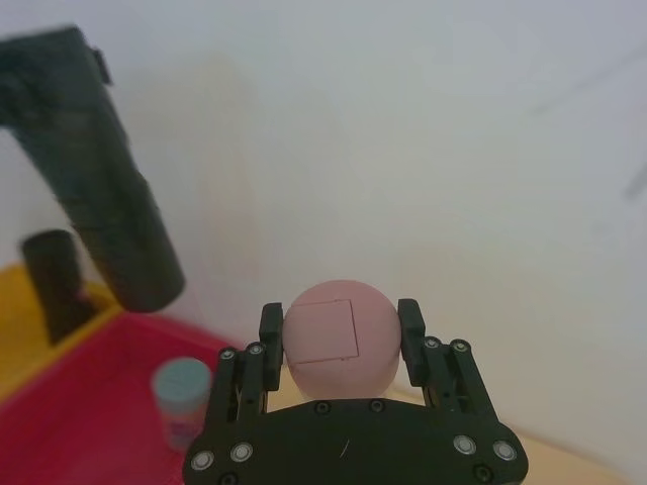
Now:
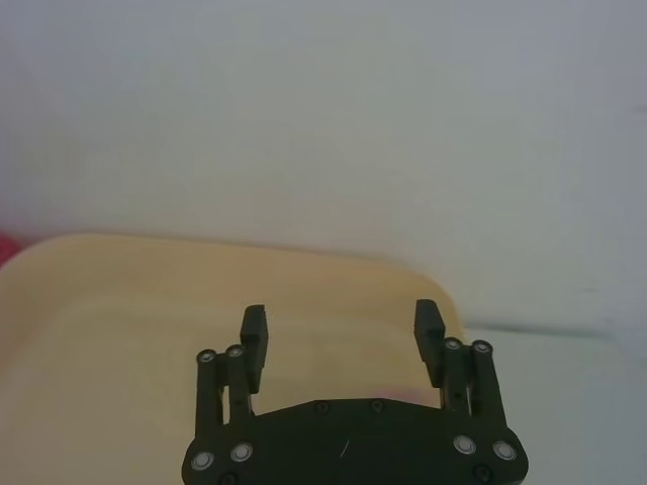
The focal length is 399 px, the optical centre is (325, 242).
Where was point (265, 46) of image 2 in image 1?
[530, 272]
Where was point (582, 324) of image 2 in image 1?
out of view
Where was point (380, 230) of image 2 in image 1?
[596, 437]
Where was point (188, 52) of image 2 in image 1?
[459, 263]
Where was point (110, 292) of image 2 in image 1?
hidden
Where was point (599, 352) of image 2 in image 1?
out of view
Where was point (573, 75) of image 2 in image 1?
out of view
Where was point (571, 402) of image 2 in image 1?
out of view
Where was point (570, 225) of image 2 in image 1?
out of view
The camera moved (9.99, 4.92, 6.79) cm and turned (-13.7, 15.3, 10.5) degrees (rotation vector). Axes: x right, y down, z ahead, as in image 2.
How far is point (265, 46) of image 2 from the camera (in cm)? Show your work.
Match in image 1: (530, 272)
Lens distortion: small
Without the rotation = (530, 272) rotated by (13.7, -15.3, -10.5) degrees = (405, 152)
Shift in x = 405 - 265 = 140 px
Pixels from centre = 405 - 325 = 80 px
Depth = (focal length * move right - pixels from centre * move ahead) / shift = (399 * 9.99 - 80 * 6.79) / 140 = (3986.01 - 543.2) / 140 = 3442.81 / 140 = 24.6 cm
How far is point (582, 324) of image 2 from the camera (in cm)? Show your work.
Match in image 1: out of view, so can't triangulate
Estimated depth ~ 40.7 cm
